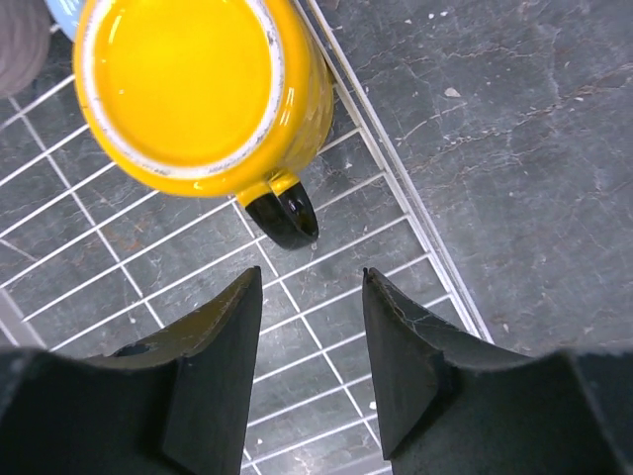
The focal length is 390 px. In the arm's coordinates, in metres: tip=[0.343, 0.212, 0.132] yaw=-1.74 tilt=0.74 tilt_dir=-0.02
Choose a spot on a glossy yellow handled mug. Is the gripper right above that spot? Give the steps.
Glossy yellow handled mug: pixel (205, 94)
Going straight down, the gripper lands at: (335, 236)
Error right in the picture ≈ -0.033 m
Error up in the picture ≈ 0.067 m
Picture right, in the arm's axes = (cos(yaw), sin(yaw)) = (cos(-1.74), sin(-1.74)) = (-0.168, -0.986)
Picture up, in the arm's axes = (-sin(yaw), cos(yaw)) = (0.986, -0.168)
Move = error right × picture right + error up × picture up = -0.033 × (-0.168, -0.986) + 0.067 × (0.986, -0.168) = (0.072, 0.021) m
Goal = tip + move = (0.343, 0.212) + (0.072, 0.021) = (0.415, 0.233) m
Distance to move = √(0.072² + 0.021²) = 0.075 m
Lined up (within 0.02 m)? 0.075 ≥ 0.02, so no
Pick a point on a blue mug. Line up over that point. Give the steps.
Blue mug: pixel (66, 20)
Going straight down, the gripper lands at: (335, 236)
Error right in the picture ≈ -0.092 m
Error up in the picture ≈ 0.098 m
Picture right, in the arm's axes = (cos(yaw), sin(yaw)) = (cos(-1.74), sin(-1.74)) = (-0.168, -0.986)
Picture up, in the arm's axes = (-sin(yaw), cos(yaw)) = (0.986, -0.168)
Move = error right × picture right + error up × picture up = -0.092 × (-0.168, -0.986) + 0.098 × (0.986, -0.168) = (0.112, 0.074) m
Goal = tip + move = (0.343, 0.212) + (0.112, 0.074) = (0.455, 0.286) m
Distance to move = √(0.112² + 0.074²) = 0.134 m
Already lined up (within 0.02 m)? 0.134 ≥ 0.02, so no
